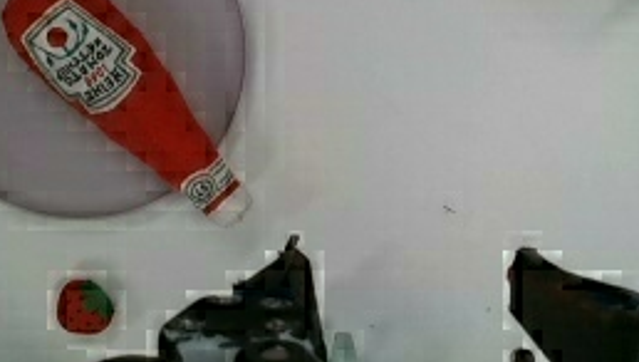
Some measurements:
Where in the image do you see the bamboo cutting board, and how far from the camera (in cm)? There isn't a bamboo cutting board in this view.
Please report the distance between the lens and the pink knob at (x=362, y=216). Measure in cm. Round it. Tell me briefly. I don't see the pink knob anywhere in the frame.
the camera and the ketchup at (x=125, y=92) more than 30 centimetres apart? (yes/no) yes
